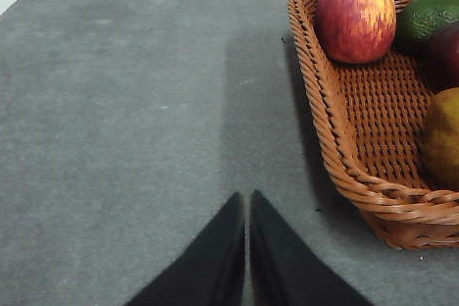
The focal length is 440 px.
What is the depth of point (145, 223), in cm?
27.2
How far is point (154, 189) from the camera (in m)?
0.295
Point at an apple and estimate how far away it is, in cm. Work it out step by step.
Location: (354, 23)
Edges: (315, 23), (395, 23)
Size in pixels = 395 - 315 = 80 px
Actual size ≈ 6.8 cm
Depth = focal length × actual size / size in pixels = 440 × 6.8 / 80 = 37.4 cm
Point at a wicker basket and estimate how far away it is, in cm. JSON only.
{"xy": [368, 107], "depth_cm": 35.3}
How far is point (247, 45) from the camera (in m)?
0.473
